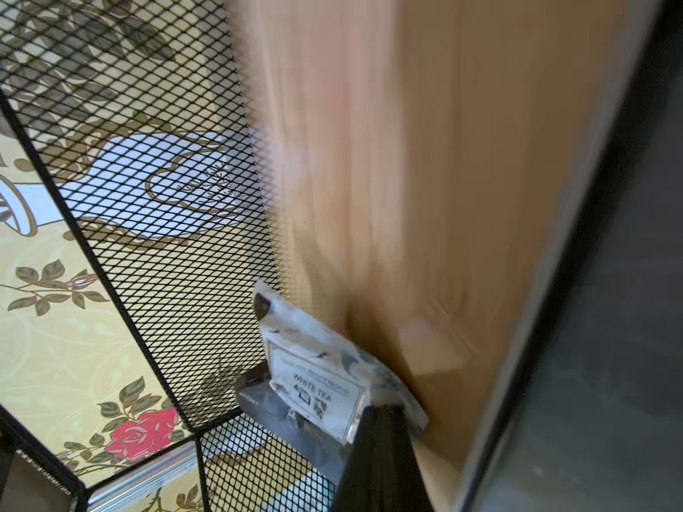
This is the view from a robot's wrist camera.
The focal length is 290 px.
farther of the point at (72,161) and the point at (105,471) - the point at (105,471)
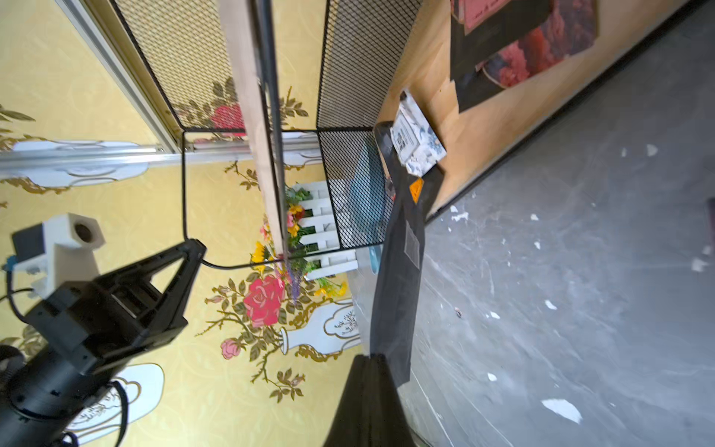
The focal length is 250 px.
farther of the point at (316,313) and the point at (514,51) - the point at (316,313)
